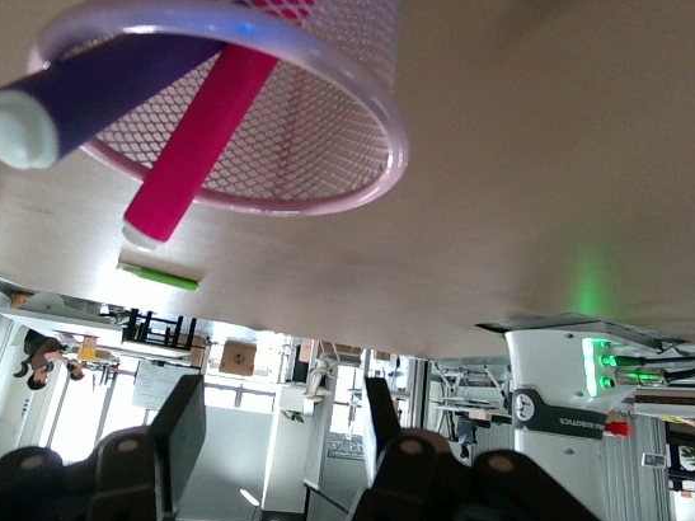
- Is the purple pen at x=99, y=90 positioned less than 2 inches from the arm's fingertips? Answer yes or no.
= no
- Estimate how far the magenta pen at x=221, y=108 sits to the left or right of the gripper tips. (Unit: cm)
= 1.5 to the left
